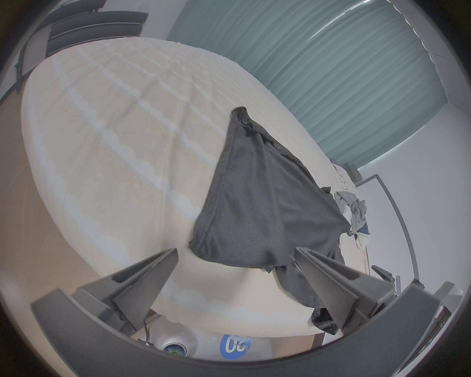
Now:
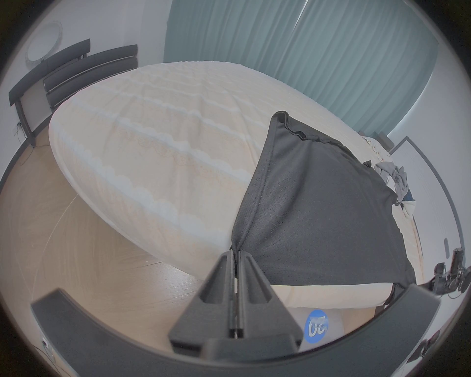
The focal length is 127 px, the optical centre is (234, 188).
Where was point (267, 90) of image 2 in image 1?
[244, 91]
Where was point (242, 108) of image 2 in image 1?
[195, 99]
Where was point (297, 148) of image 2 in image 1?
[236, 153]
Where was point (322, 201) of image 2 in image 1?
[238, 219]
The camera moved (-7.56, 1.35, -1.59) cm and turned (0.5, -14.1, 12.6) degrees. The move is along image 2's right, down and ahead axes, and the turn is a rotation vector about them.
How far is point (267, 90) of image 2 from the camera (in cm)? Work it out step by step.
Same point in image 1: (244, 91)
Lens distortion: too large to triangulate
Estimated depth: about 44.4 cm
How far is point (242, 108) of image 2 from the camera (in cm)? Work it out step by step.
Same point in image 1: (195, 99)
Lens distortion: too large to triangulate
Estimated depth: about 24.9 cm
